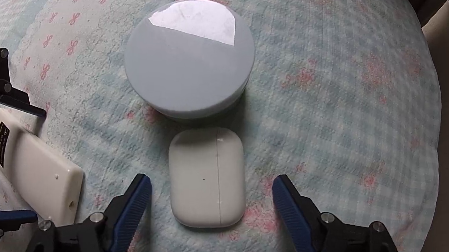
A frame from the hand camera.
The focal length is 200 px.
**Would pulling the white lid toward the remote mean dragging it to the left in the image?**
yes

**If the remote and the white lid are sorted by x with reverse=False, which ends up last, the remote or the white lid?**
the white lid

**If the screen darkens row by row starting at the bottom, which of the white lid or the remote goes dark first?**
the remote

